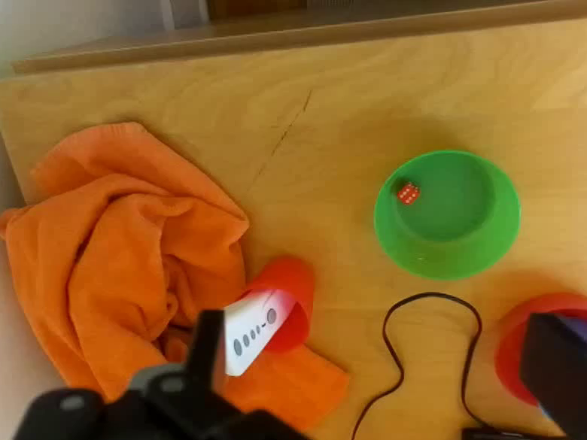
<question>Is the width of the green bowl seen at <447, 235> over 8 cm?</question>
<answer>Yes.</answer>
<question>Imagine sliding the green bowl seen at <447, 235> to where the small red die seen at <410, 190> is: how far left/right, up/down and forward/back does it go, by the camera's axes? Measure in centimeters.</question>
<answer>Left: 4.2 cm, up: 3.8 cm and back: 2.9 cm.</answer>
